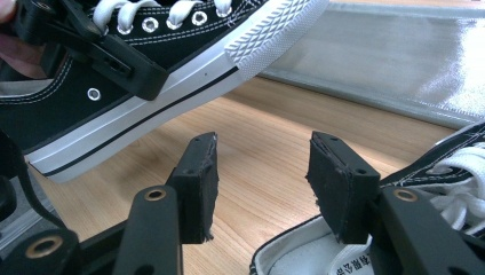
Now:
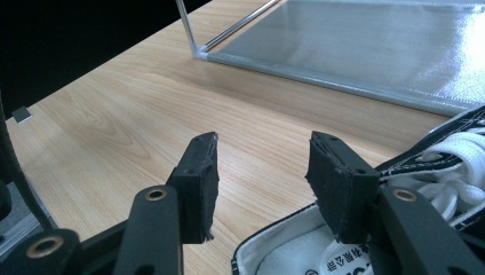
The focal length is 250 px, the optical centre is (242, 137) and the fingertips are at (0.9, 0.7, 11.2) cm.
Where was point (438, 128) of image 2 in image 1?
[445, 141]
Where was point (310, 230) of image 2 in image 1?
[319, 237]
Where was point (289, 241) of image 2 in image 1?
[299, 247]
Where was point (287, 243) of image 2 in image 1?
[297, 249]
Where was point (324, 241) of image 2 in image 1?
[332, 248]
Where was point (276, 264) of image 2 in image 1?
[286, 269]
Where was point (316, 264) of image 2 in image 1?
[325, 270]
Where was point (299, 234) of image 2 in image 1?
[308, 240]
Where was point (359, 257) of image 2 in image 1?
[367, 265]
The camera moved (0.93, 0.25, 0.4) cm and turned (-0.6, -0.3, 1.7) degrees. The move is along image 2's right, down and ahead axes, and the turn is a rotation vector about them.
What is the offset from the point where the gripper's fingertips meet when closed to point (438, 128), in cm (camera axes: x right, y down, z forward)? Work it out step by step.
In image 1: (445, 141)
Lens distortion: small
With the camera's turn undone = (445, 141) rotated by (0.6, 0.3, -1.7) degrees = (447, 132)
Disparity in x = 447 - 438 = 9 px, too small to triangulate
Depth: about 16.7 cm
Right of the camera: about 13.3 cm
Down from the camera: about -0.6 cm
Offset = (right, down, depth) - fingertips = (13.3, -0.6, 16.7) - (0.9, 0.7, 11.2) = (12.4, -1.3, 5.5) cm
Would closing now pinch that exact spot? no
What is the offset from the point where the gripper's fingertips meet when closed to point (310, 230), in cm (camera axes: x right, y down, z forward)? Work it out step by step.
In image 1: (319, 237)
Lens distortion: small
With the camera's turn undone = (319, 237) rotated by (0.6, 0.3, -1.7) degrees = (323, 232)
Disparity in x = 323 - 310 = 13 px
Pixels from centre = 323 - 242 = 81 px
Depth = (focal length * move right - pixels from centre * move ahead) / disparity = (250 * 0.93 - 81 * 0.4) / 13 = (232.5 - 32.4) / 13 = 200.1 / 13 = 15.4 cm
Right of the camera = (x - centre x) * depth / focal length = (310 - 242) * 15.4 / 250 = 4.2 cm
Down from the camera = (y - centre y) * depth / focal length = (230 - 137) * 15.4 / 250 = 5.7 cm
Offset = (right, down, depth) - fingertips = (4.2, 5.7, 15.4) - (0.9, 0.7, 11.2) = (3.3, 5.0, 4.2) cm
Would closing now pinch that exact spot? no
